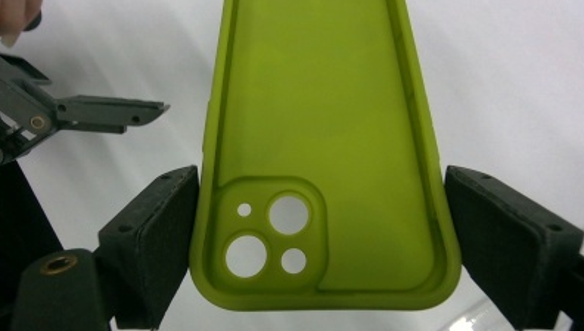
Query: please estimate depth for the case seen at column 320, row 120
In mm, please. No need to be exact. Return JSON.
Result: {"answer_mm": 100}
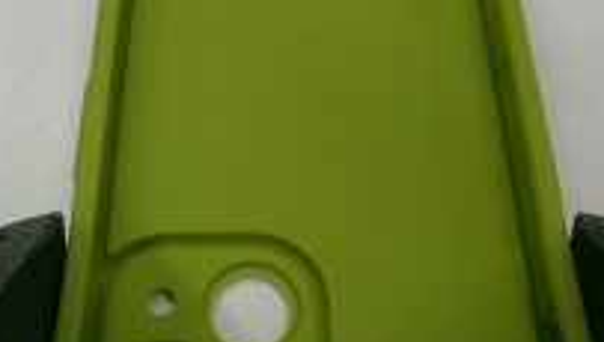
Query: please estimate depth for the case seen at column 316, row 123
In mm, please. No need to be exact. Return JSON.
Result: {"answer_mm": 102}
